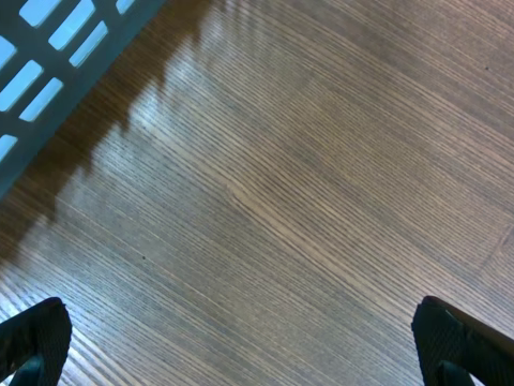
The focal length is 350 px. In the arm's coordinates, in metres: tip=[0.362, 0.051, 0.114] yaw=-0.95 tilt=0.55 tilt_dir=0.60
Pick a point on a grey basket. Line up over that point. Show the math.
Grey basket: pixel (5, 59)
Going straight down, the gripper lands at: (240, 265)
Error right in the picture ≈ -0.097 m
Error up in the picture ≈ 0.091 m
Picture right, in the arm's axes = (cos(yaw), sin(yaw)) = (cos(-0.95), sin(-0.95)) = (0.582, -0.813)
Picture up, in the arm's axes = (-sin(yaw), cos(yaw)) = (0.813, 0.582)
Move = error right × picture right + error up × picture up = -0.097 × (0.582, -0.813) + 0.091 × (0.813, 0.582) = (0.018, 0.132) m
Goal = tip + move = (0.362, 0.051) + (0.018, 0.132) = (0.380, 0.183) m
Length of the move = √(0.018² + 0.132²) = 0.133 m
Lined up before the move (within 0.02 m)? 0.133 ≥ 0.02, so no
